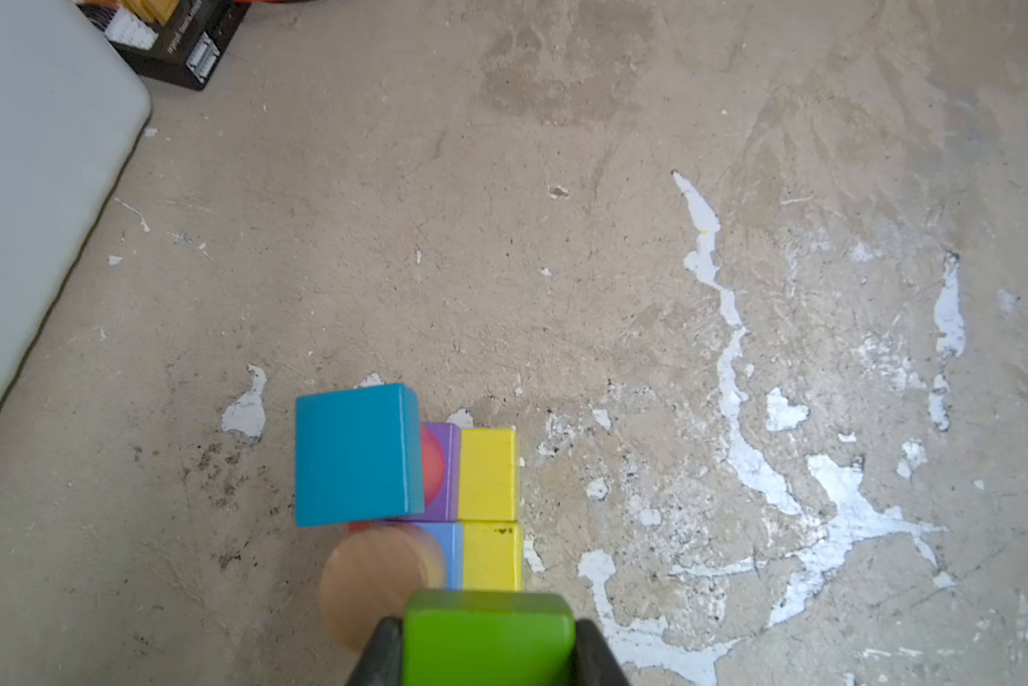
More than 0.66 in wide: is that true of the blue block at (x=356, y=429)? (Y/N)
Y
